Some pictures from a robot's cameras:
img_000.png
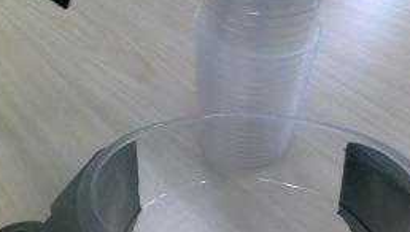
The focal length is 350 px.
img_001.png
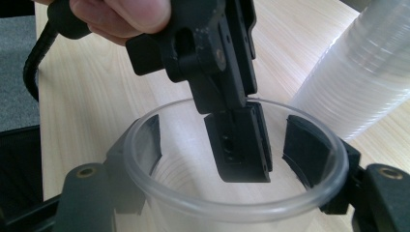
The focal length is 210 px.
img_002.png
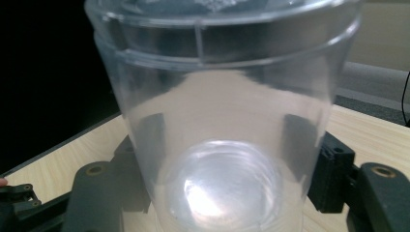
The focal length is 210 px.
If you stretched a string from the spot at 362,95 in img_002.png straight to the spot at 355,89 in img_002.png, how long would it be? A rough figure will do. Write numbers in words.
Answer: six centimetres
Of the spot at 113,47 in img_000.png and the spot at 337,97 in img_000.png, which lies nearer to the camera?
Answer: the spot at 337,97 in img_000.png
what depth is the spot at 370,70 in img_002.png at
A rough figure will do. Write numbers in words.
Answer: one hundred thirty-five centimetres
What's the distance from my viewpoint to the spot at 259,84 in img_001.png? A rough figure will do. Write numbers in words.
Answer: twenty-seven centimetres
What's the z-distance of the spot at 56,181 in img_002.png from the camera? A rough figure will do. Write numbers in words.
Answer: thirty-five centimetres
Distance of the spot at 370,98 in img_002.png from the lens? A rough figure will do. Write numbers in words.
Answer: one hundred forty-two centimetres
